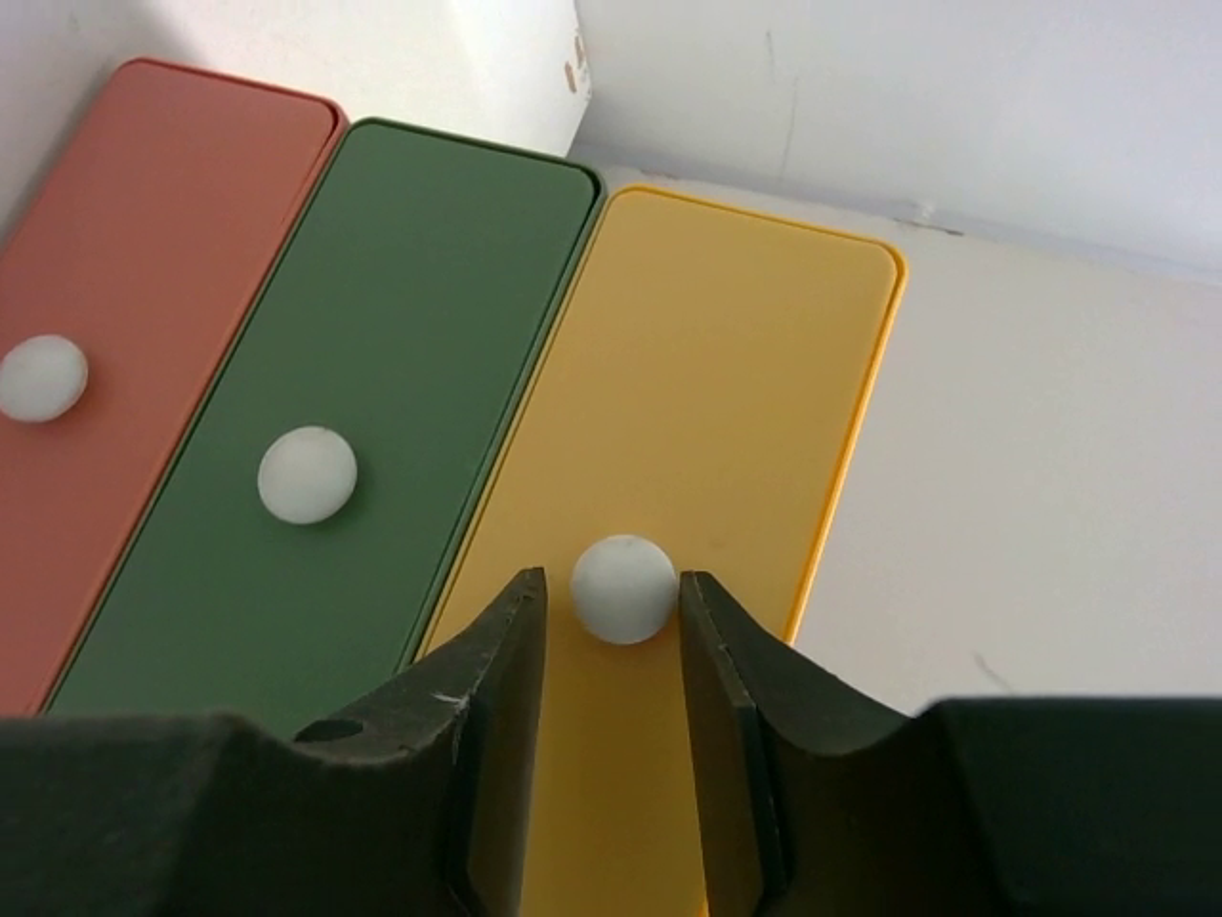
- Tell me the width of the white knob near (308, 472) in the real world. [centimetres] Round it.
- 2 cm
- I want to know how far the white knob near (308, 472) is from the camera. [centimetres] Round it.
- 16 cm
